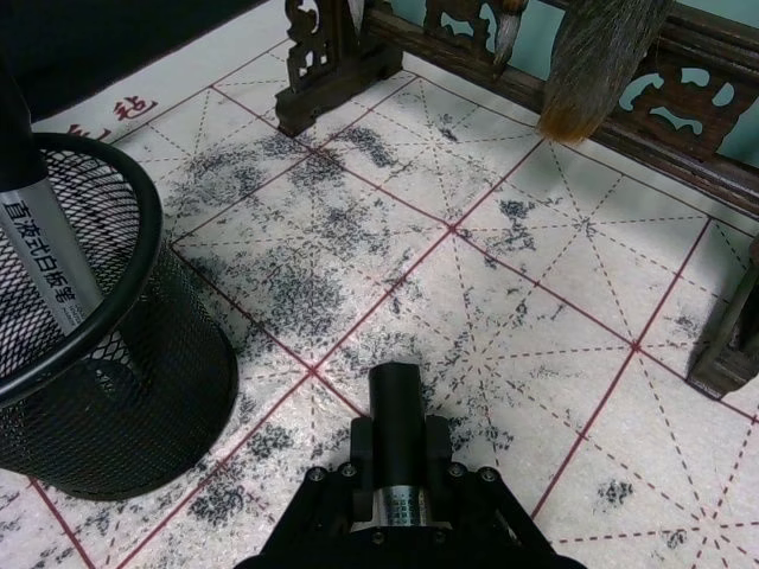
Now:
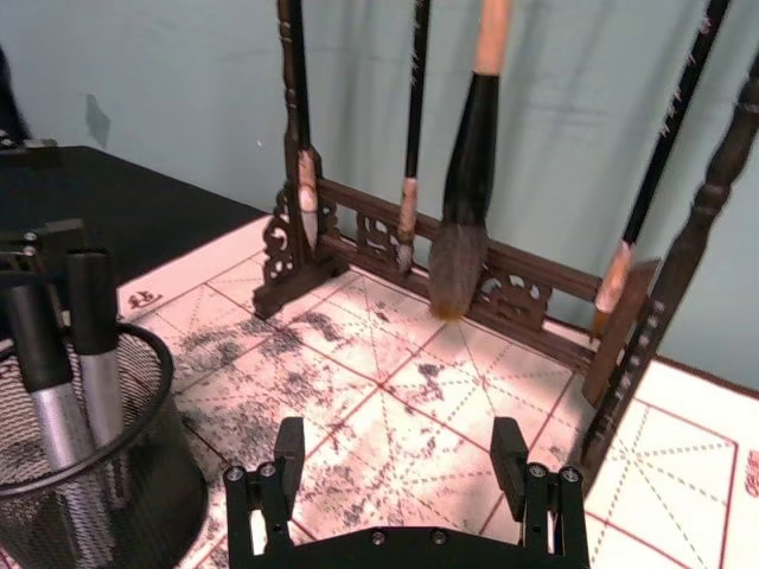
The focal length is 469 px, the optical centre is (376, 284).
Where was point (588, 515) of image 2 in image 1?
[732, 410]
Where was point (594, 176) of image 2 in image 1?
out of view
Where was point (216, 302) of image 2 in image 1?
[228, 112]
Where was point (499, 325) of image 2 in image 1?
[642, 149]
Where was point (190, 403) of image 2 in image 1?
[204, 248]
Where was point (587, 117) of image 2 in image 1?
out of view
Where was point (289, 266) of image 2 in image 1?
[324, 59]
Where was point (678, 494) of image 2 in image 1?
out of view
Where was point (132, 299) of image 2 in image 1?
[118, 107]
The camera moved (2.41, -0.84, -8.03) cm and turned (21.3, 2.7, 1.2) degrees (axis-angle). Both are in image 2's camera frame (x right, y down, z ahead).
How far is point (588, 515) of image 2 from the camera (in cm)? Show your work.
In image 1: (732, 410)
Lens distortion: small
Without the rotation = (732, 410) rotated by (-21.3, -2.7, -1.2) degrees = (766, 610)
Disparity in x = 766 - 588 = 178 px
Pixels from centre = 766 - 376 = 390 px
Depth = (focal length * move right - pixels from centre * move ahead) / disparity = (469 * 2.41 - 390 * (-8.03)) / 178 = (1130.29 - (-3131.7)) / 178 = 4261.99 / 178 = 23.9 cm
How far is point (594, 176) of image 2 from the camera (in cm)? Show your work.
In image 1: out of view, so can't triangulate
Depth ≈ 32.1 cm
